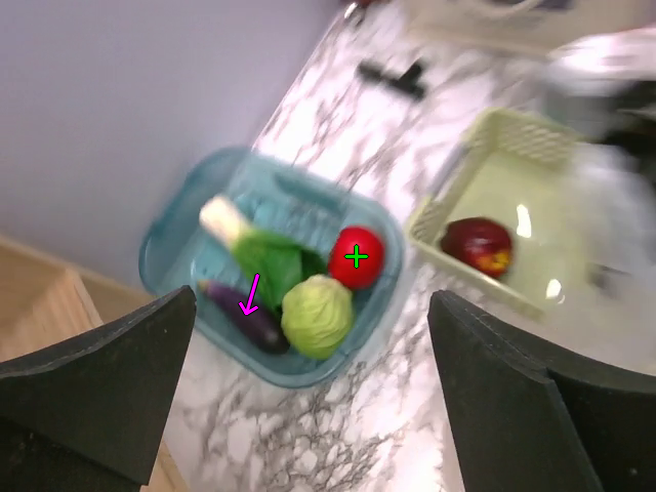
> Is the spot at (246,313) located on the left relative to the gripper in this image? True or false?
true
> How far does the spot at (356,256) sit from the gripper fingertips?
about 34.2 cm
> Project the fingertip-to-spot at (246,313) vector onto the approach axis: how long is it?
about 19.7 cm
